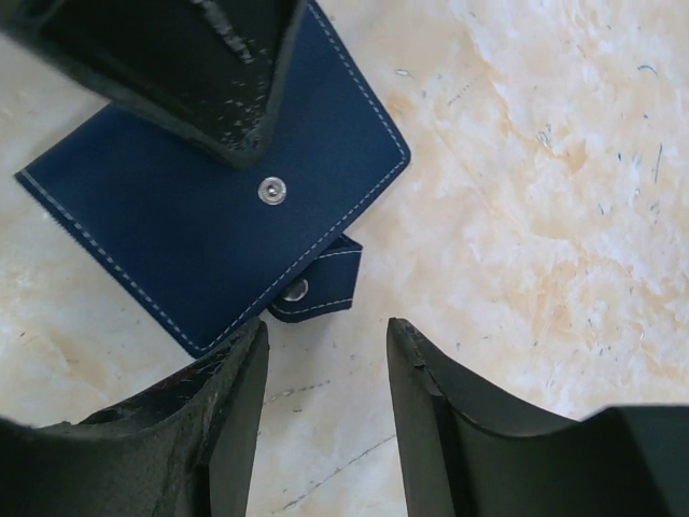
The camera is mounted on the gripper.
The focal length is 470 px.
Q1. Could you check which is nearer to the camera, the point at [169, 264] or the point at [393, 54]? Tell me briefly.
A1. It looks like the point at [169, 264] is nearer.

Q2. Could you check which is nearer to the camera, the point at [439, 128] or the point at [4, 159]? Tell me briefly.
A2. It looks like the point at [4, 159] is nearer.

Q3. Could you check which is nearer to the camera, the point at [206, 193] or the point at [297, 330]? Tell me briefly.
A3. It looks like the point at [206, 193] is nearer.

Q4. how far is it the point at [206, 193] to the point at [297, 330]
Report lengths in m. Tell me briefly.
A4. Around 0.061 m, point to point.

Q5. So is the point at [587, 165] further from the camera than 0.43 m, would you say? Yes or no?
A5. no

